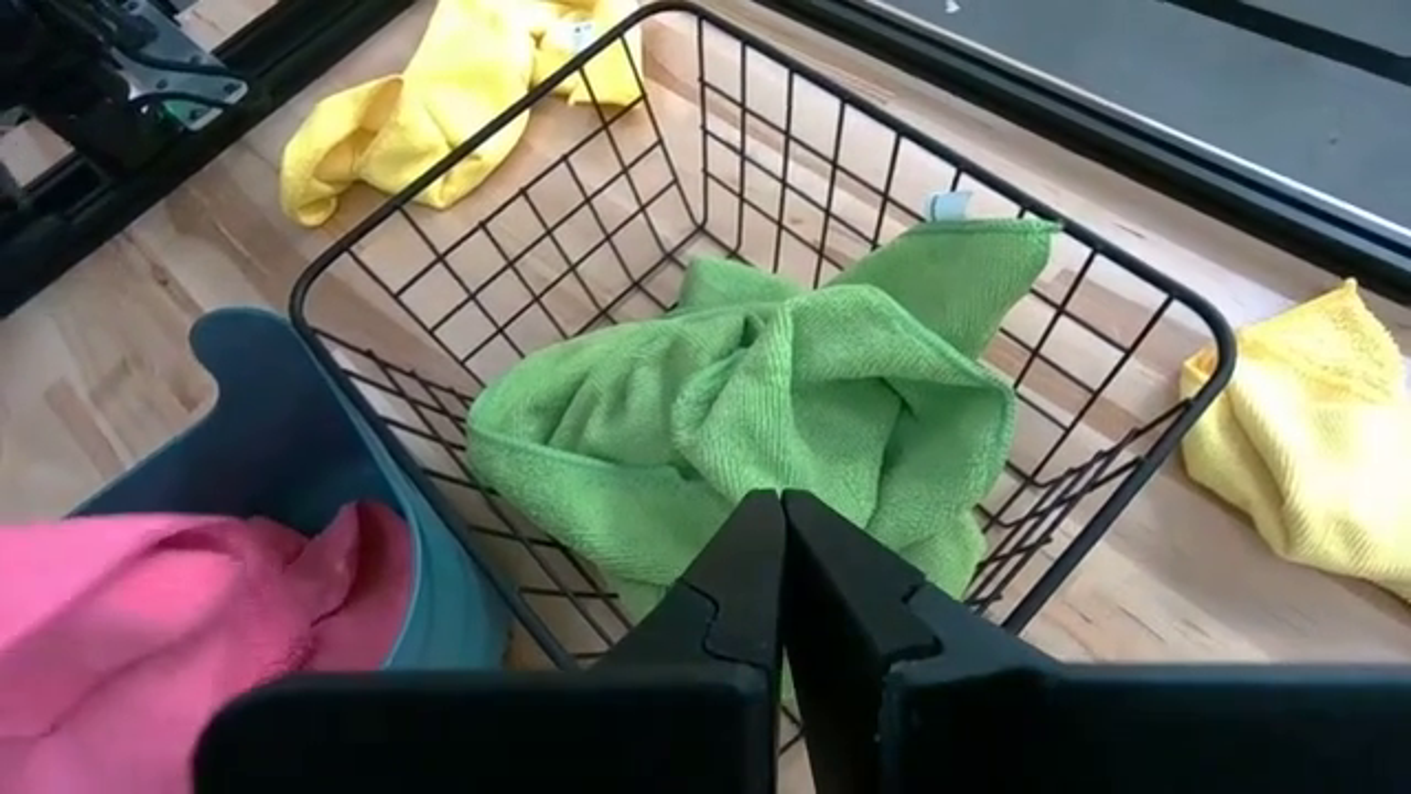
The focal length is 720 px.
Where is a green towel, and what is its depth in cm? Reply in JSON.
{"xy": [750, 409], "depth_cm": 25.5}
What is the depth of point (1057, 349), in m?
0.35
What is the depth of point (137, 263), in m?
0.49
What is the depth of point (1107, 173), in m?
0.39
